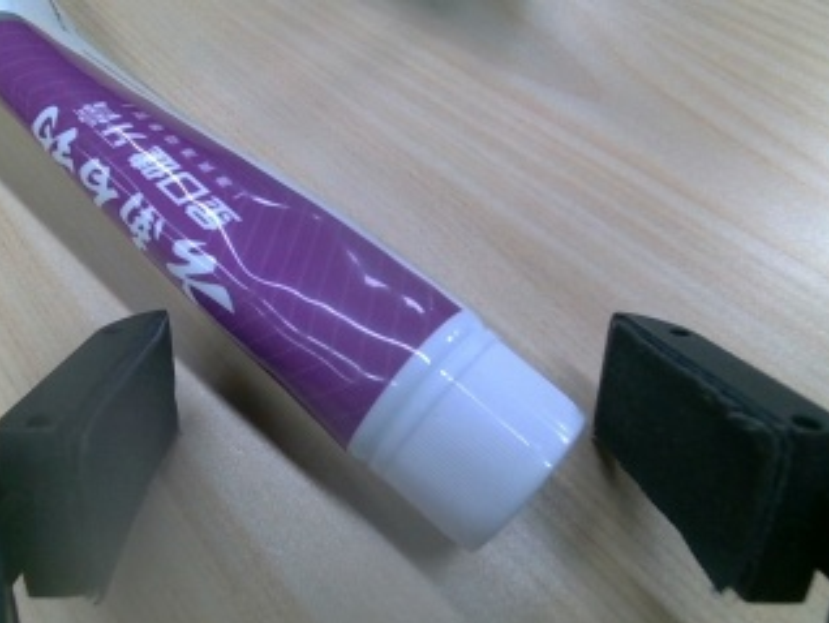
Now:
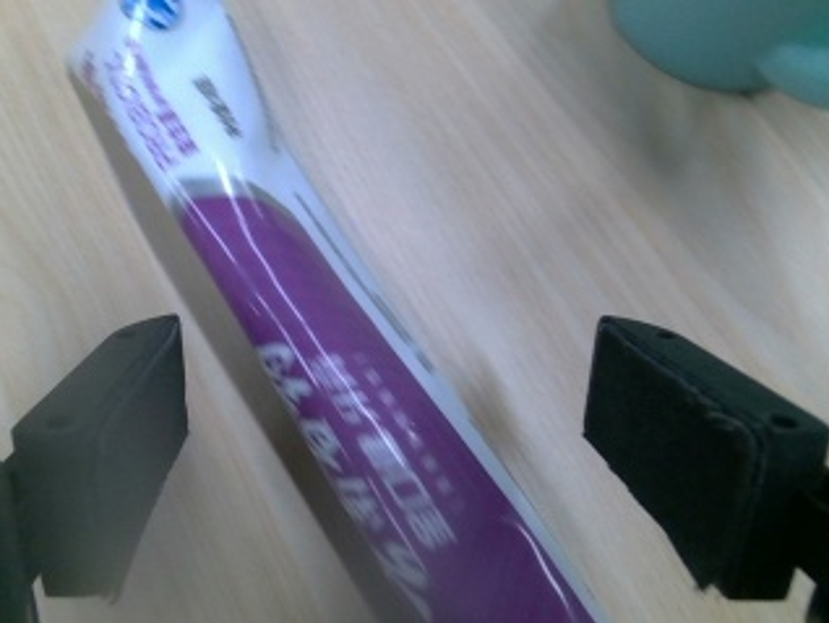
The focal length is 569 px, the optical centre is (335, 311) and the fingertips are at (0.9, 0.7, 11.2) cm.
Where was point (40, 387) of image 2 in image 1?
out of view
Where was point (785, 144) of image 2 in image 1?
out of view
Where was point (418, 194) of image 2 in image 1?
[222, 69]
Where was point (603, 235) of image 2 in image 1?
[400, 64]
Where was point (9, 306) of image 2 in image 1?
out of view
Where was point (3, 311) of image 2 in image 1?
out of view
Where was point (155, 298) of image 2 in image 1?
out of view
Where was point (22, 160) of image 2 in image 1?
out of view
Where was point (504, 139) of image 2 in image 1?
[293, 20]
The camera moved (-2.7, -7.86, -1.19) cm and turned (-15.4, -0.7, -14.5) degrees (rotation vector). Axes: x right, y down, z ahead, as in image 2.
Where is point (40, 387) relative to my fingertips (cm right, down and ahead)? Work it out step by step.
Same point in image 1: out of view, so can't triangulate
Depth ≈ 12.3 cm
Right of the camera = (x − centre x) × depth / focal length = (40 − 335) × 12.3 / 569 = -6.4 cm
Down from the camera = (y − centre y) × depth / focal length = (387 − 311) × 12.3 / 569 = 1.6 cm
Offset = (right, down, depth) − fingertips = (-6.4, 1.6, 12.3) − (0.9, 0.7, 11.2) = (-7.3, 0.9, 1.1) cm
If I closed now, would that point be between the fingertips? no
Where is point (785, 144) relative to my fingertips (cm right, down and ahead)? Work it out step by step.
Same point in image 1: out of view, so can't triangulate
Depth ≈ 15.1 cm
Right of the camera ≈ 12.1 cm
Down from the camera ≈ -4.5 cm
Offset = (right, down, depth) − fingertips = (12.1, -4.5, 15.1) − (0.9, 0.7, 11.2) = (11.2, -5.2, 3.9) cm
If I closed now, would that point be between the fingertips? no
